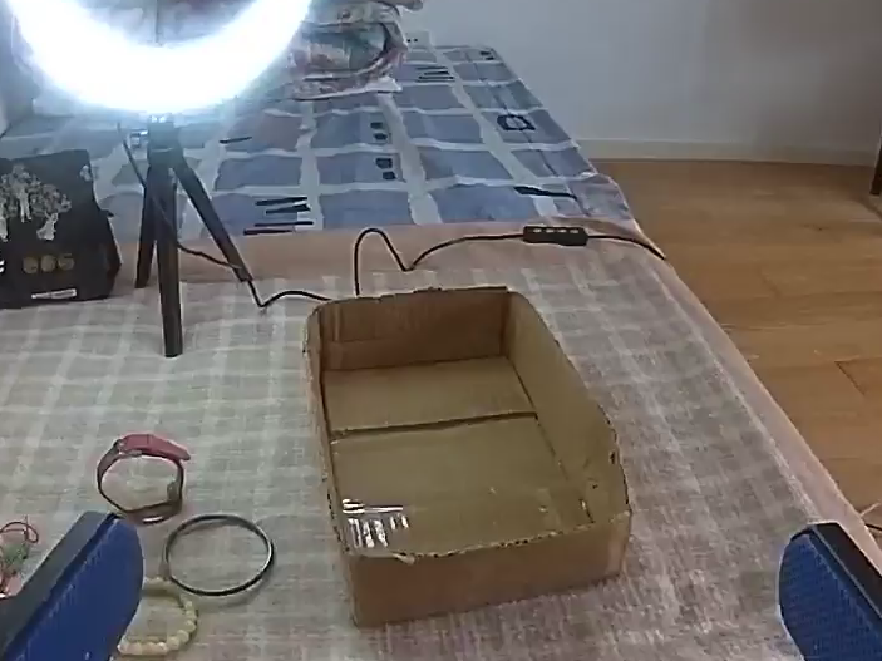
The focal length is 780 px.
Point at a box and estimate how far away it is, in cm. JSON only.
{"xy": [472, 470], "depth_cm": 52.2}
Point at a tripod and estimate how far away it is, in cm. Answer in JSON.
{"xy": [166, 171], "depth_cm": 64.1}
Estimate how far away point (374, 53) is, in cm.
136.3
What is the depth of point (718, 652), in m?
0.391
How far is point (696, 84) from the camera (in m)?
1.976
